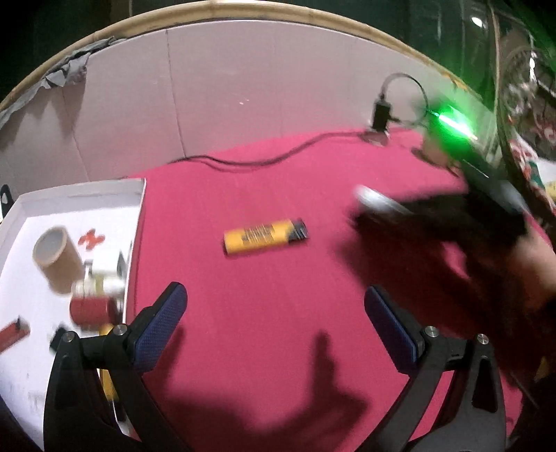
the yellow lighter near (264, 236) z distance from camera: 201 mm
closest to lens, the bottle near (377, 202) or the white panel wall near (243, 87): The bottle
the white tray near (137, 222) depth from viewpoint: 181 mm
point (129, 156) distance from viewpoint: 300 mm
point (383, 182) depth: 296 mm
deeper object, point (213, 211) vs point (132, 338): Point (213, 211)
